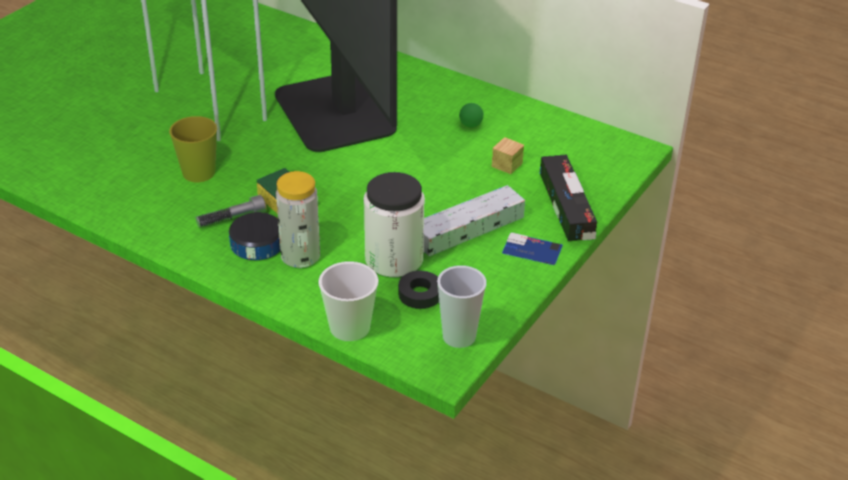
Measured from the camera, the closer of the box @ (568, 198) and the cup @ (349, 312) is the cup.
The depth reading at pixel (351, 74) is 2.12 m.
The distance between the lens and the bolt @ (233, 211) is 1.93 m.
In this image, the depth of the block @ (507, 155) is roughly 2.03 m.
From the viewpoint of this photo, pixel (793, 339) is 2.81 m away.
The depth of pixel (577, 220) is 1.90 m.
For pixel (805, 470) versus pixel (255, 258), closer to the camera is pixel (255, 258).
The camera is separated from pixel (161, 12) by 2.47 m.
